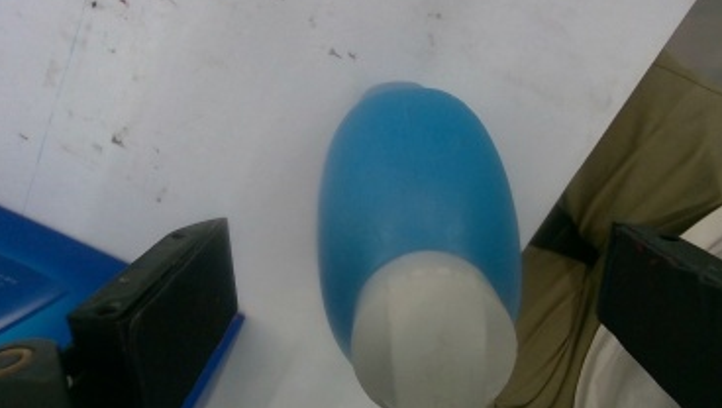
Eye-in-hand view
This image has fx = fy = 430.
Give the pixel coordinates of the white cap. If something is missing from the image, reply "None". (436,357)
